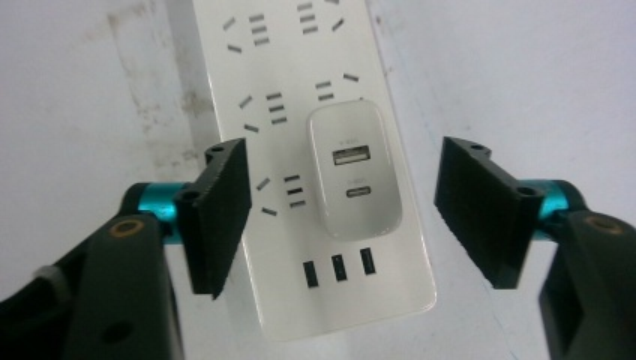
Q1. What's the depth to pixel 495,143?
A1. 18.7 centimetres

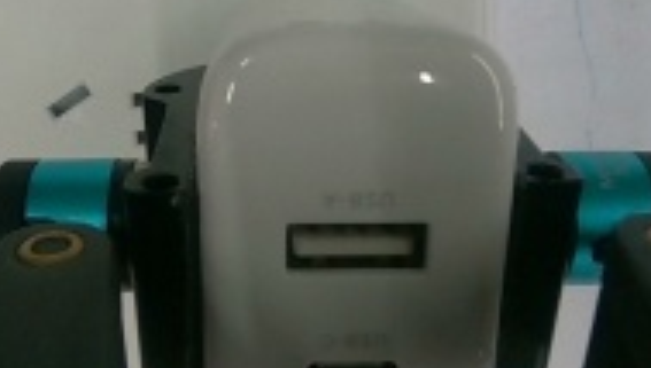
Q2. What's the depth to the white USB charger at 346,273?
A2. 8.4 centimetres

